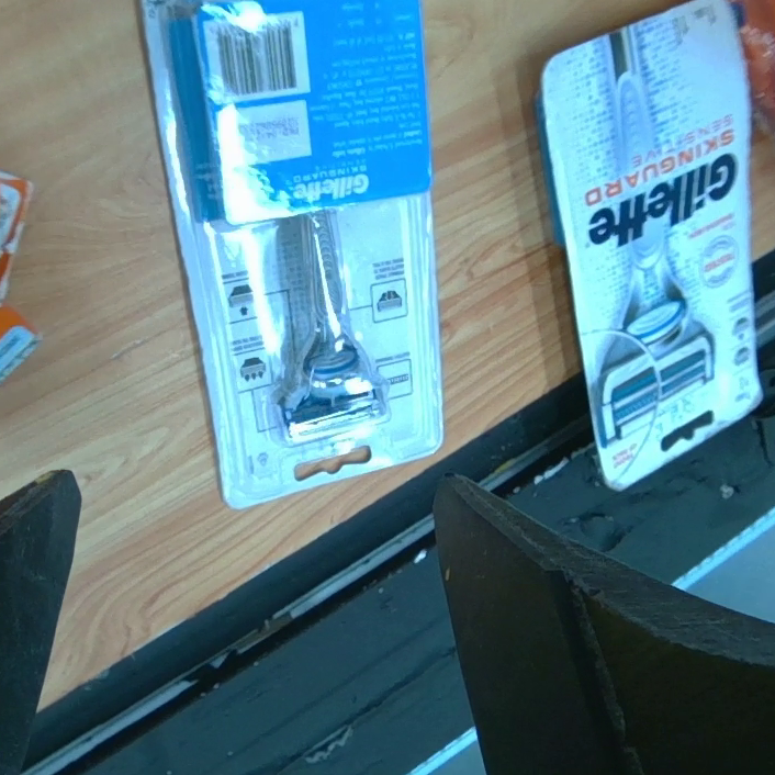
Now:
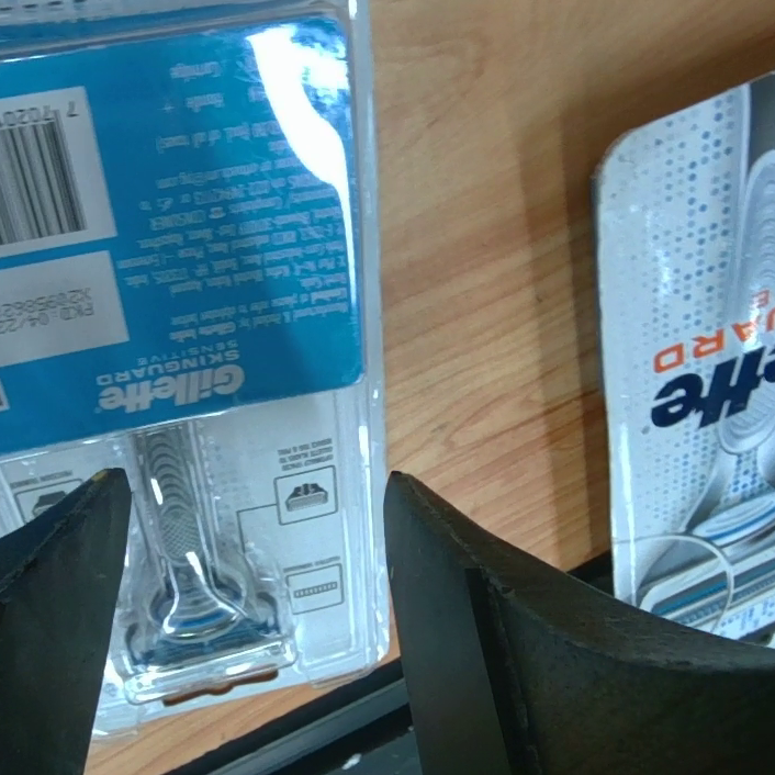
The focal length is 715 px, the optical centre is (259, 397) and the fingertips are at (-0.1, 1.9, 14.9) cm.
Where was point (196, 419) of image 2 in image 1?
[341, 212]
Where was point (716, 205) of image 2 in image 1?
[603, 101]
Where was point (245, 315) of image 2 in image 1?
[370, 143]
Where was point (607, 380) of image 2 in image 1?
[561, 209]
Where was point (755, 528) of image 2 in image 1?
[665, 332]
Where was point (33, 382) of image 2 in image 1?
[262, 176]
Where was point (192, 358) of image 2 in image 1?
[342, 168]
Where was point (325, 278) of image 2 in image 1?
[410, 123]
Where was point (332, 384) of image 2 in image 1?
[414, 190]
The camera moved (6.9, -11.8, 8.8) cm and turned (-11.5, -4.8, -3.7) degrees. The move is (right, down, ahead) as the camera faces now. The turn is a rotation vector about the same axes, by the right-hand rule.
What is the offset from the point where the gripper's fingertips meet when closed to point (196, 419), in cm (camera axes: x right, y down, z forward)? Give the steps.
Same point in image 1: (341, 212)
Lens distortion: small
Without the rotation = (341, 212) rotated by (11.5, 4.8, 3.7) degrees = (429, 53)
Disparity in y = 53 - 419 = -366 px
Pixels from centre = 53 - 397 = -344 px
Depth = (focal length * move down - pixels from centre * move ahead) / disparity = (715 * (-11.8) - (-344) * 8.8) / (-366) = (-8437 - (-3027.2)) / (-366) = -5409.8 / (-366) = 14.8 cm
Right of the camera = (x - centre x) * depth / focal length = (196 - 259) * 14.8 / 715 = -1.3 cm
Down from the camera = (y - centre y) * depth / focal length = (419 - 397) * 14.8 / 715 = 0.5 cm
Offset = (right, down, depth) - fingertips = (-1.3, 0.5, 14.8) - (-0.1, 1.9, 14.9) = (-1.2, -1.4, -0.1) cm
Would closing now pinch that exact spot? maybe
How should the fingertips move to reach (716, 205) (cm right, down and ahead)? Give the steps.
Same point in image 1: (603, 101)
Lens distortion: small
Without the rotation = (603, 101) rotated by (11.5, 4.8, 3.7) degrees = (753, -76)
Disparity in y = -76 - 205 = -281 px
Pixels from centre = -76 - 397 = -473 px
Depth = (focal length * move down - pixels from centre * move ahead) / disparity = (715 * (-11.8) - (-473) * 8.8) / (-281) = (-8437 - (-4162.4)) / (-281) = -4274.6 / (-281) = 15.2 cm
Right of the camera = (x - centre x) * depth / focal length = (716 - 259) * 15.2 / 715 = 9.7 cm
Down from the camera = (y - centre y) * depth / focal length = (205 - 397) * 15.2 / 715 = -4.1 cm
Offset = (right, down, depth) - fingertips = (9.7, -4.1, 15.2) - (-0.1, 1.9, 14.9) = (9.8, -6.0, 0.3) cm
Would closing now pinch that exact spot? no
